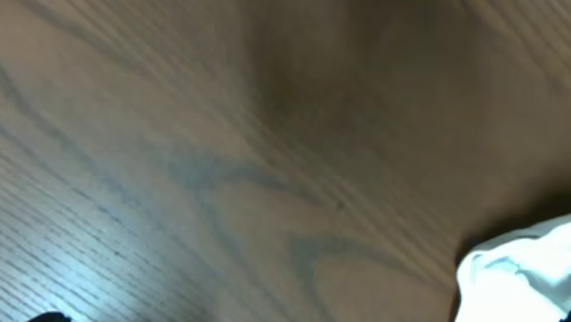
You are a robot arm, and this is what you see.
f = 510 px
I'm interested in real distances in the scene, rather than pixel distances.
Query: how far is it point [356, 261] to point [231, 69]
Result: Straight line: 6.3 in.
Query: what depth is point [156, 146] at
Result: The camera is 13.5 in from point [156, 146].
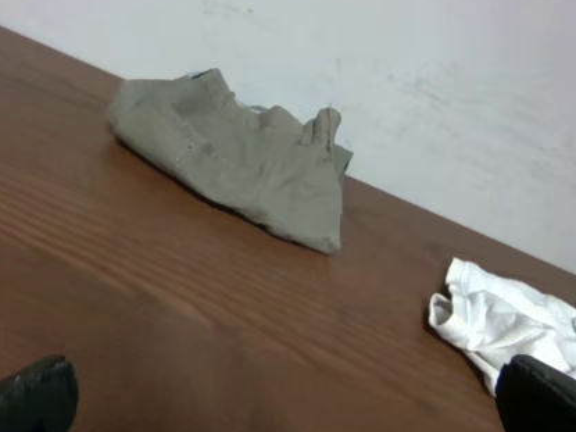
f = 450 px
Query: how far is it point [326, 392] to point [34, 202]
Result: Straight line: 10.7 in.
Query: what depth is point [349, 63] at
Result: The camera is 22.1 in from point [349, 63].
